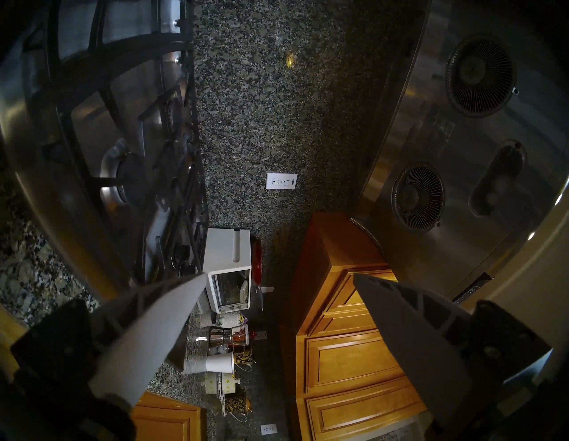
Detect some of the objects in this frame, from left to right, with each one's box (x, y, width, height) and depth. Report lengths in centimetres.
1. white toaster oven: [203, 228, 49, 85], 78.5 cm
2. white electrical outlet: [260, 424, 17, 11], 125.7 cm
3. white electrical outlet: [266, 173, 32, 17], 79.4 cm
4. wooden cabinet: [280, 213, 145, 227], 126.4 cm

